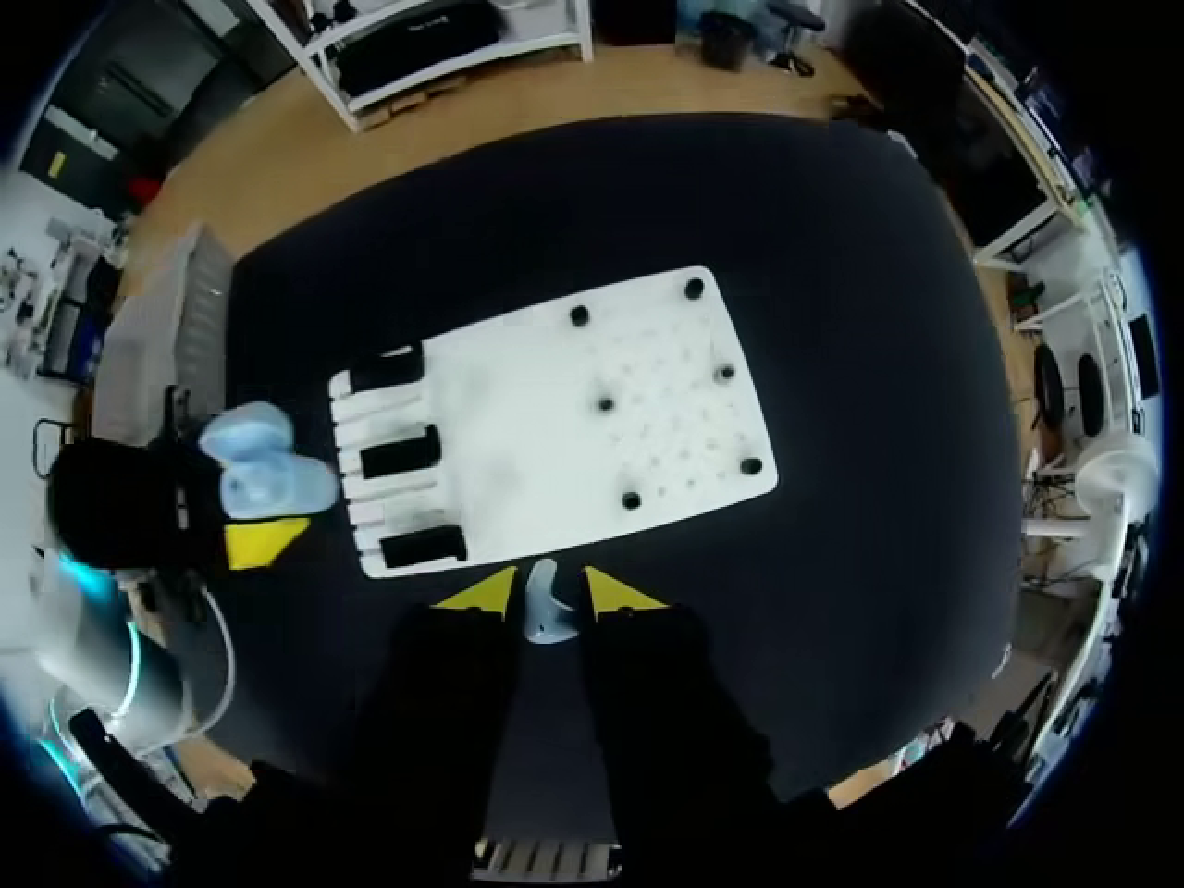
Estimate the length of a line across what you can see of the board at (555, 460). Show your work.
Real span ≈ 16.3 cm
Edges: (517, 309), (577, 546)
Apparent span = √((577 − 517)² + (546 − 309)²) = 244 px
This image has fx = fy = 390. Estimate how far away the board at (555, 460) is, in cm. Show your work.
Depth = focal length × real span ÷ apparent span = 390 × 16.3 ÷ 244 = 26.1 cm
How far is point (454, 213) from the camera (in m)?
0.280
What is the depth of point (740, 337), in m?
0.247
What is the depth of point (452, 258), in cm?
27.5
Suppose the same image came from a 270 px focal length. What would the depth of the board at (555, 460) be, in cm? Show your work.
Depth = focal length × real span ÷ apparent span = 270 × 16.3 ÷ 244 = 18.0 cm
